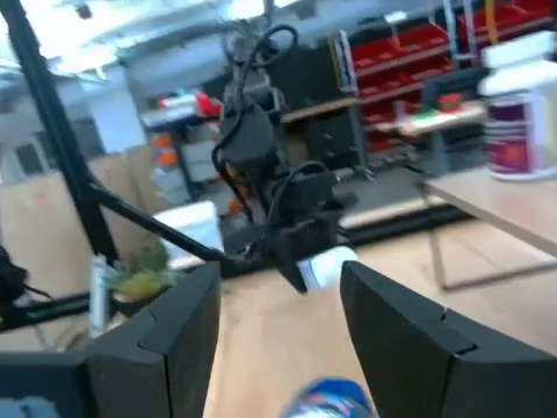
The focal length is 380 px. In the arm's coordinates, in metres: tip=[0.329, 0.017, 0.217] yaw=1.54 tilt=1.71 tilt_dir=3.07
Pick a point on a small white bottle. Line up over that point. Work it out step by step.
Small white bottle: at (525, 85)
Going straight down, the gripper lands: below the image
Gap right in the image ≈ 0.262 m
Gap up in the image ≈ 0.259 m
Image right, in the arm's axes = (cos(yaw), sin(yaw)) = (cos(1.54), sin(1.54)) = (0.031, 1.000)
Image up, in the arm's axes = (-sin(yaw), cos(yaw)) = (-1.000, 0.031)
Move = gap right · image right + gap up · image up = 0.262 · (0.031, 1.000) + 0.259 · (-1.000, 0.031) = (-0.251, 0.270) m
Target = tip + move = (0.329, 0.017) + (-0.251, 0.270) = (0.078, 0.287) m
Length of the move = √((-0.251)² + 0.270²) = 0.369 m
Lined up before the move (within 0.02 m)? 0.369 ≥ 0.02, so no
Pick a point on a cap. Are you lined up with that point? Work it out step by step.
Cap: at (535, 45)
Going straight down, the gripper lands: below the image
Gap right in the image ≈ 0.277 m
Gap up in the image ≈ 0.261 m
Image right, in the arm's axes = (cos(yaw), sin(yaw)) = (cos(1.54), sin(1.54)) = (0.031, 1.000)
Image up, in the arm's axes = (-sin(yaw), cos(yaw)) = (-1.000, 0.031)
Move = gap right · image right + gap up · image up = 0.277 · (0.031, 1.000) + 0.261 · (-1.000, 0.031) = (-0.252, 0.285) m
Target = tip + move = (0.329, 0.017) + (-0.252, 0.285) = (0.077, 0.302) m
Length of the move = √((-0.252)² + 0.285²) = 0.380 m
Lined up (within 0.02 m)? 0.380 ≥ 0.02, so no
